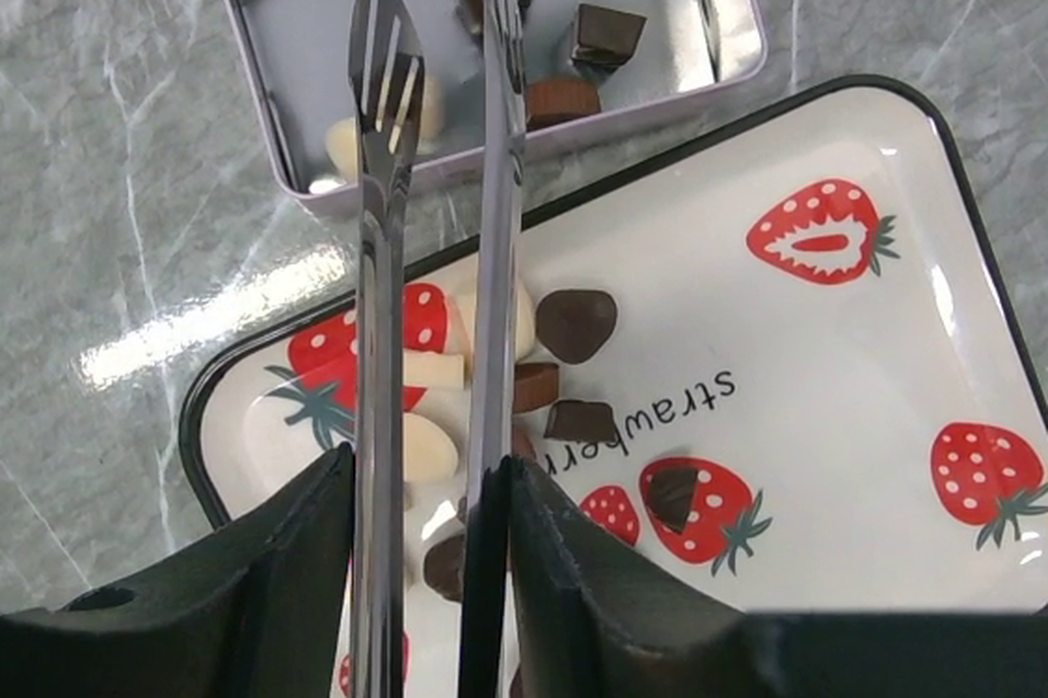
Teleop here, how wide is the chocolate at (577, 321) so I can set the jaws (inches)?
1.3 inches
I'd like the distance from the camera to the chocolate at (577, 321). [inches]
11.9 inches
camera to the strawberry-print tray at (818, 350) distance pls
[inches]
12.9 inches
